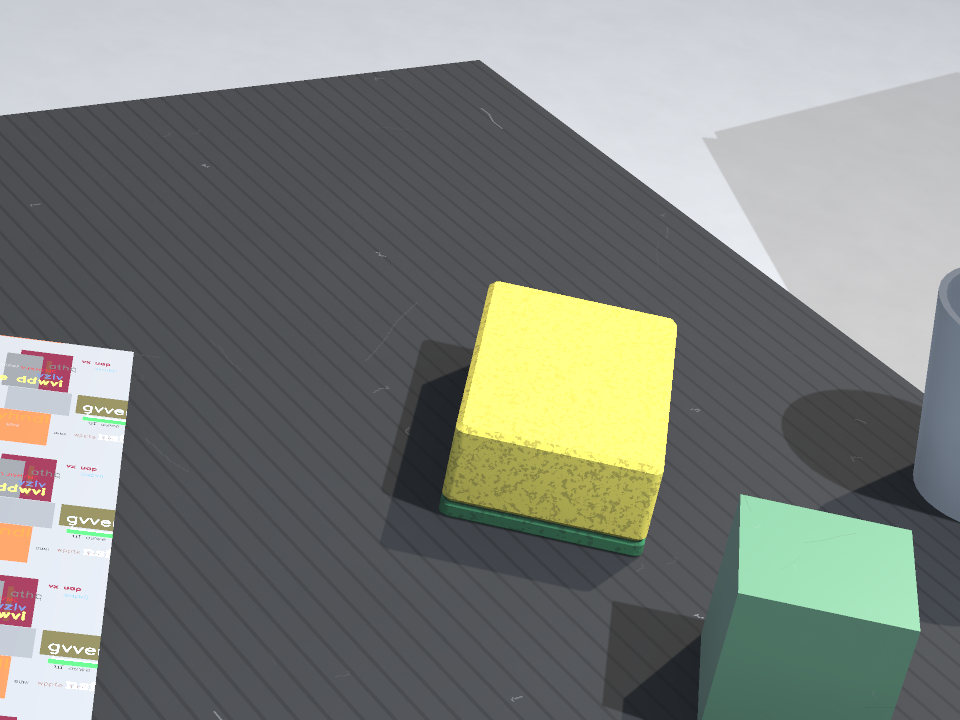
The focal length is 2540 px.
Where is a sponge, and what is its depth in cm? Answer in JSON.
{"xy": [563, 420], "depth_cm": 88.8}
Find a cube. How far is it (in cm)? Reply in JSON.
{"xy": [808, 617], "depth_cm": 78.1}
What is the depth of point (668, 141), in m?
2.993
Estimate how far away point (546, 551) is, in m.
0.883
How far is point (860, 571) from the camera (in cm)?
80.2
